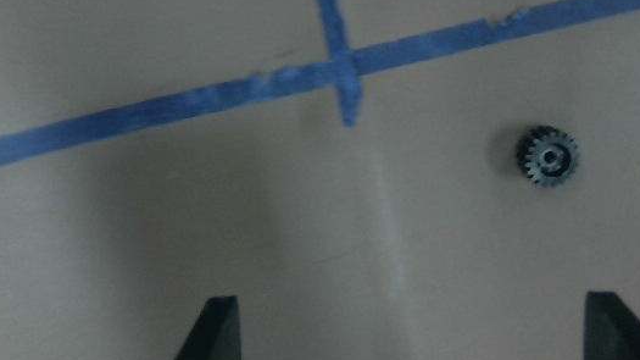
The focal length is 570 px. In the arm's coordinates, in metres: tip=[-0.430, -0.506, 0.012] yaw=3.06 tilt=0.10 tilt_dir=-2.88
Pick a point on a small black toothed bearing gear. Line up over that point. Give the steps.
Small black toothed bearing gear: pixel (546, 153)
Going straight down, the gripper lands at: (393, 268)
Error right in the picture ~ 0.052 m
Error up in the picture ~ 0.037 m
Picture right, in the arm's axes = (cos(yaw), sin(yaw)) = (cos(3.06), sin(3.06)) = (-0.997, 0.082)
Picture up, in the arm's axes = (-sin(yaw), cos(yaw)) = (-0.082, -0.997)
Move = error right * picture right + error up * picture up = 0.052 * (-0.997, 0.082) + 0.037 * (-0.082, -0.997) = (-0.055, -0.033) m
Goal = tip + move = (-0.430, -0.506) + (-0.055, -0.033) = (-0.485, -0.539) m
Length of the move = sqrt((-0.055)**2 + (-0.033)**2) = 0.064 m
Already lined up (within 0.02 m)? 0.064 >= 0.02, so no
